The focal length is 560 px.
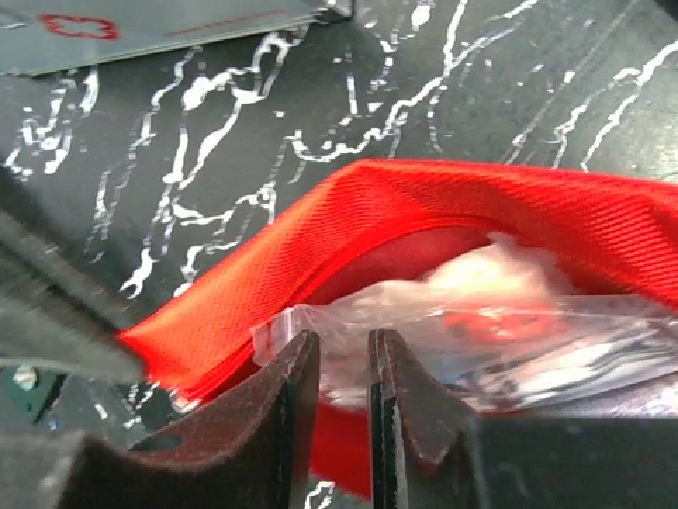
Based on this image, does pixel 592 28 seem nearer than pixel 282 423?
No

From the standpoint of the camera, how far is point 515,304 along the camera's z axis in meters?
0.143

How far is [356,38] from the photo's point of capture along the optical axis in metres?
0.252

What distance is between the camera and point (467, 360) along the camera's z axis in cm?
15.0

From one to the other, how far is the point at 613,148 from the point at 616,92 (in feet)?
0.067

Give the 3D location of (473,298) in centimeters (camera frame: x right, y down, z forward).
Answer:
(3.6, 1.2, 14.6)

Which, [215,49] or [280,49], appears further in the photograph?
[215,49]

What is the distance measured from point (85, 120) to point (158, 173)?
0.237ft

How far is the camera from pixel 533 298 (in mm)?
142

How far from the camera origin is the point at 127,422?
1.168ft

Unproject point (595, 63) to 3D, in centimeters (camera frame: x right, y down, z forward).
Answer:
(9.5, -7.1, 20.1)

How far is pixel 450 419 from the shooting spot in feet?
0.269

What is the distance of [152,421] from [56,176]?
6.71 inches

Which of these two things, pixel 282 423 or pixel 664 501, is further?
pixel 282 423

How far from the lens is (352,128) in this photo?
0.840ft

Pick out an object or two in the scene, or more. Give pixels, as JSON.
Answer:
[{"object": "pouch", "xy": [598, 229]}, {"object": "clear plastic packet", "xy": [526, 335]}]

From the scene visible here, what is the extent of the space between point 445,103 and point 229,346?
0.477ft

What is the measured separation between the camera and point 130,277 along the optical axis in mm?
341
